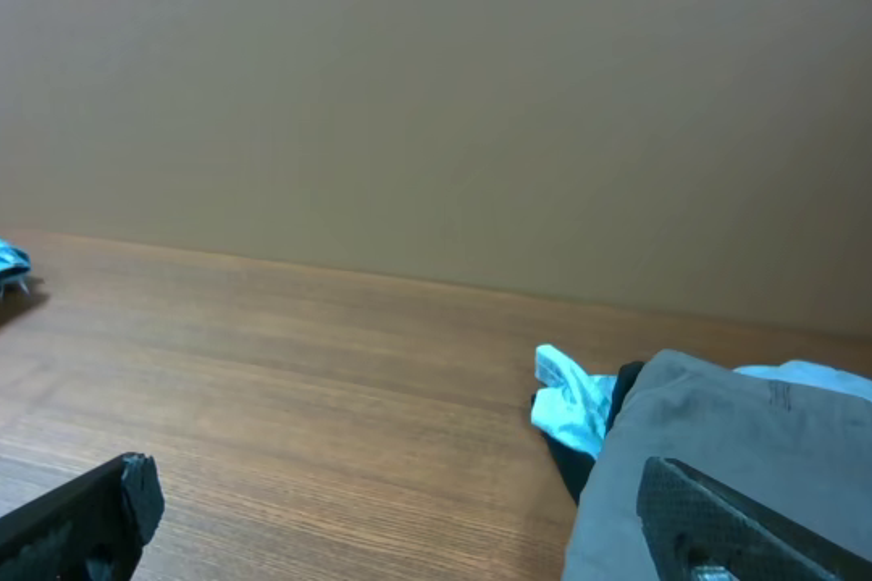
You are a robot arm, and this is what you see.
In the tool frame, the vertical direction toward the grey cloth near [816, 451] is down.
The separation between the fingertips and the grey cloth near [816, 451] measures 37.8 cm.
